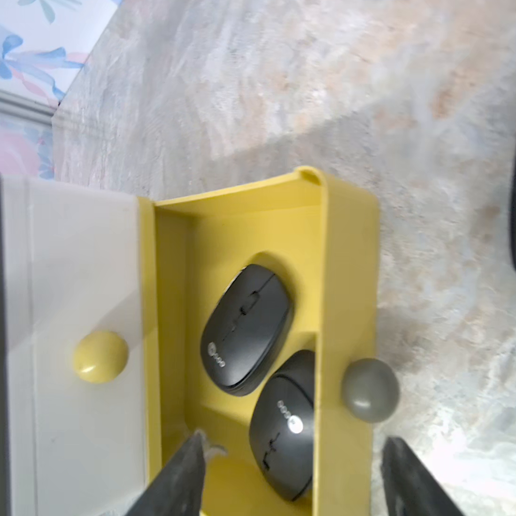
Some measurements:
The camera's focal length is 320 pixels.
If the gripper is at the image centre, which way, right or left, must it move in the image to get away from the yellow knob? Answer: right
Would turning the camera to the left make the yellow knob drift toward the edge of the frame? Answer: no
